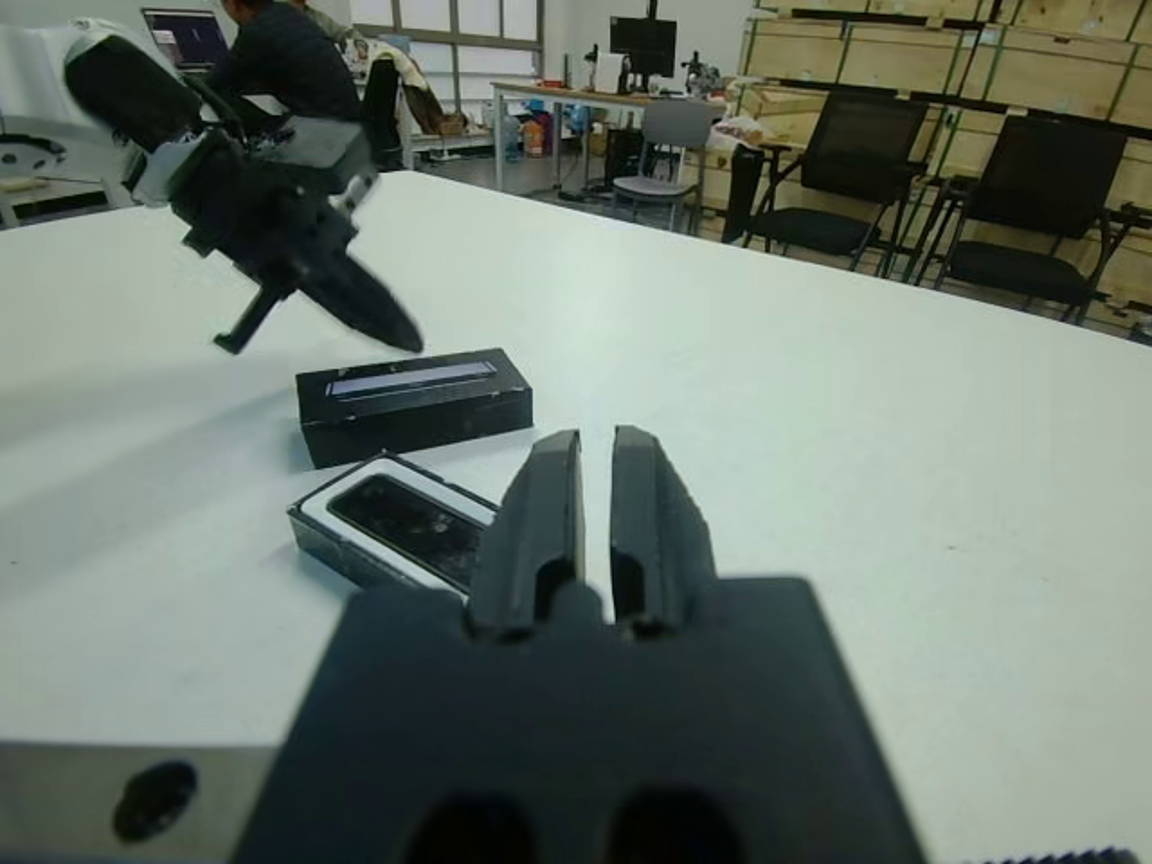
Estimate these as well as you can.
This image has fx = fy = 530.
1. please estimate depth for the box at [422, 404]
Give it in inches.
10.6 inches.
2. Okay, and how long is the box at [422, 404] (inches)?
4.4 inches.
